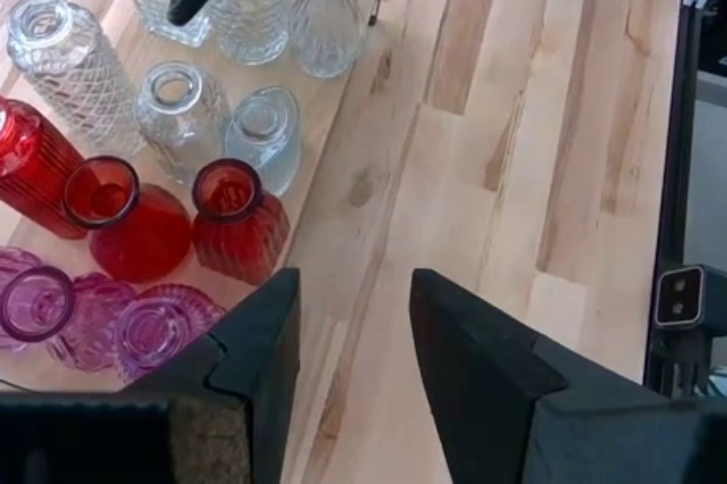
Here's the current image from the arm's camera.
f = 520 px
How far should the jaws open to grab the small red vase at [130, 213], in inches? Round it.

2 in

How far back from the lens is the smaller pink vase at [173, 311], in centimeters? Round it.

25 cm

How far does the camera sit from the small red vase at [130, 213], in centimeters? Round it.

28 cm

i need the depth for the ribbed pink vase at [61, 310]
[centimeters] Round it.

25 cm

